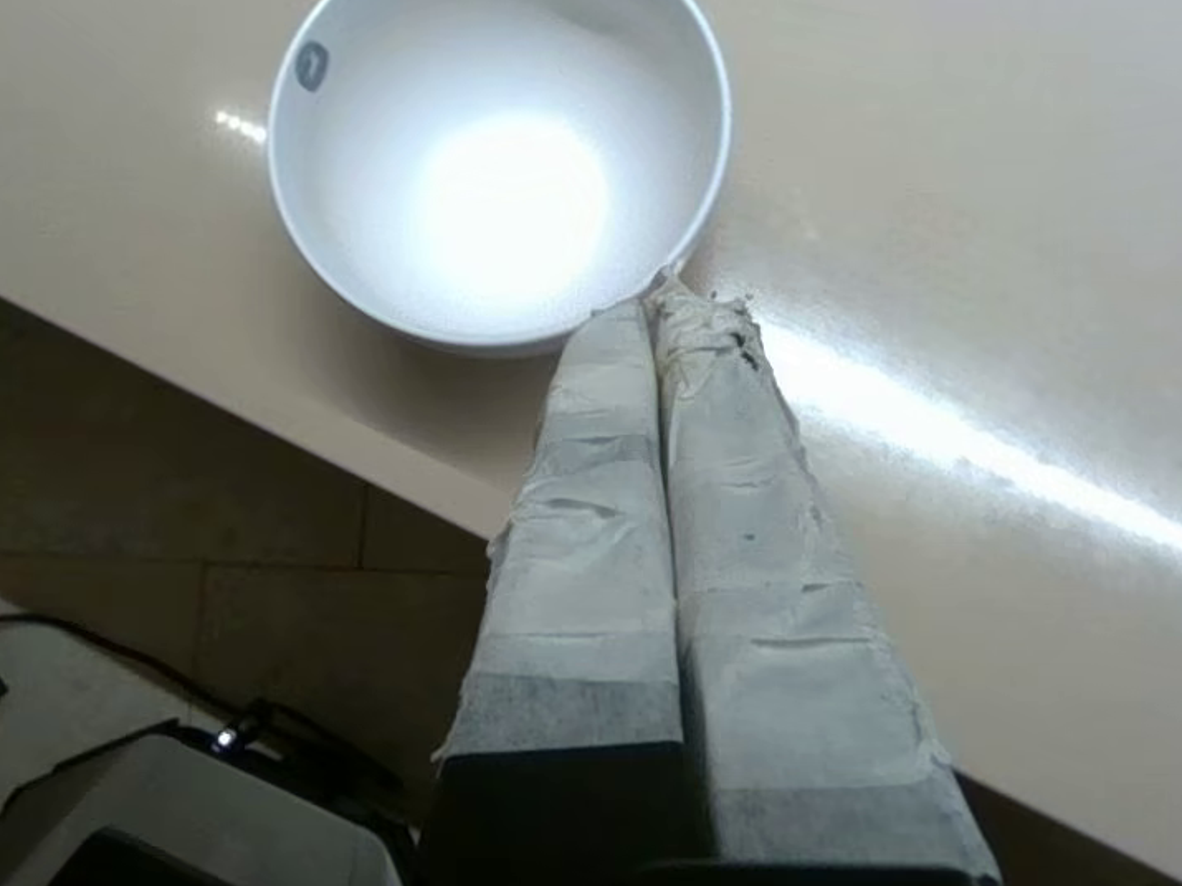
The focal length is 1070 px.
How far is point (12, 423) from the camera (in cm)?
129.6
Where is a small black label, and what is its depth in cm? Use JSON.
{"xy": [308, 53], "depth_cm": 27.6}
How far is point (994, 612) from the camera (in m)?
0.30
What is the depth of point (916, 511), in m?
0.30
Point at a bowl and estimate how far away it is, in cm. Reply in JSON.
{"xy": [500, 111], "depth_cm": 31.4}
